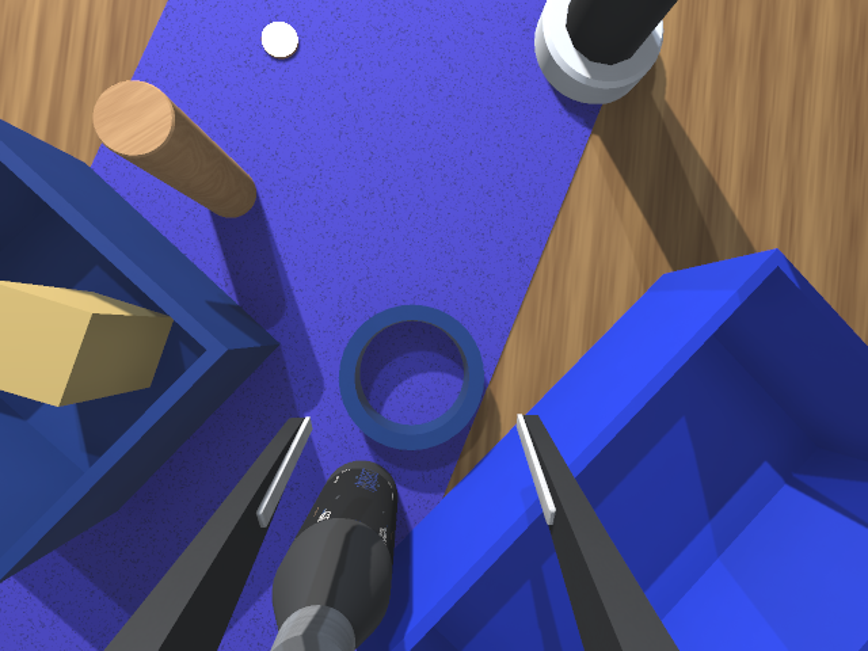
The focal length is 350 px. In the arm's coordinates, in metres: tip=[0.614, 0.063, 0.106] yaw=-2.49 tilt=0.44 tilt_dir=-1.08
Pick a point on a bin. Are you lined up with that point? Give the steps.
Bin: at (677, 484)
Spot straight below the gripper: (412, 380)
Offset right in the picture ~ 0.198 m
Offset up in the picture ~ -0.083 m
Picture right, in the arm's axes = (cos(yaw), sin(yaw)) = (cos(-2.49), sin(-2.49)) = (-0.795, -0.606)
Picture up, in the arm's axes = (-sin(yaw), cos(yaw)) = (0.606, -0.795)
Move = offset right * picture right + offset up * picture up = 0.198 * (-0.795, -0.606) + (-0.083) * (0.606, -0.795) = (-0.208, -0.054) m
New position = tip + move = (0.614, 0.063) + (-0.208, -0.054) = (0.406, 0.009) m
Length of the move = sqrt((-0.208)**2 + (-0.054)**2) = 0.215 m
Lined up (within 0.02 m)? 0.215 >= 0.02, so no
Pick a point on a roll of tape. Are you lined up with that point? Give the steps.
Roll of tape: at (411, 431)
Spot straight below the gripper: (412, 380)
Offset right in the picture ~ -0.001 m
Offset up in the picture ~ -0.032 m
Picture right, in the arm's axes = (cos(yaw), sin(yaw)) = (cos(-2.49), sin(-2.49)) = (-0.795, -0.606)
Picture up, in the arm's axes = (-sin(yaw), cos(yaw)) = (0.606, -0.795)
Move = offset right * picture right + offset up * picture up = -0.001 * (-0.795, -0.606) + (-0.032) * (0.606, -0.795) = (-0.019, 0.026) m
New position = tip + move = (0.614, 0.063) + (-0.019, 0.026) = (0.595, 0.089) m
Length of the move = sqrt((-0.019)**2 + 0.026**2) = 0.032 m
Lined up (within 0.02 m)? 0.032 >= 0.02, so no
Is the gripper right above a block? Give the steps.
Block: at (75, 343)
Spot straight below the gripper: (412, 380)
Offset right in the picture ~ -0.173 m
Offset up in the picture ~ 0.032 m
Picture right, in the arm's axes = (cos(yaw), sin(yaw)) = (cos(-2.49), sin(-2.49)) = (-0.795, -0.606)
Picture up, in the arm's axes = (-sin(yaw), cos(yaw)) = (0.606, -0.795)
Move = offset right * picture right + offset up * picture up = -0.173 * (-0.795, -0.606) + 0.032 * (0.606, -0.795) = (0.157, 0.079) m
New position = tip + move = (0.614, 0.063) + (0.157, 0.079) = (0.771, 0.142) m
Length of the move = sqrt(0.157**2 + 0.079**2) = 0.176 m
Lined up (within 0.02 m)? 0.176 >= 0.02, so no
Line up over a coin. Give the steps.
Coin: at (280, 40)
Spot straight below the gripper: (412, 380)
Offset right in the picture ~ -0.091 m
Offset up in the picture ~ 0.247 m
Picture right, in the arm's axes = (cos(yaw), sin(yaw)) = (cos(-2.49), sin(-2.49)) = (-0.795, -0.606)
Picture up, in the arm's axes = (-sin(yaw), cos(yaw)) = (0.606, -0.795)
Move = offset right * picture right + offset up * picture up = -0.091 * (-0.795, -0.606) + 0.247 * (0.606, -0.795) = (0.222, -0.141) m
New position = tip + move = (0.614, 0.063) + (0.222, -0.141) = (0.836, -0.078) m
Length of the move = sqrt(0.222**2 + (-0.141)**2) = 0.263 m
Lined up already (within 0.02 m)? 0.263 >= 0.02, so no
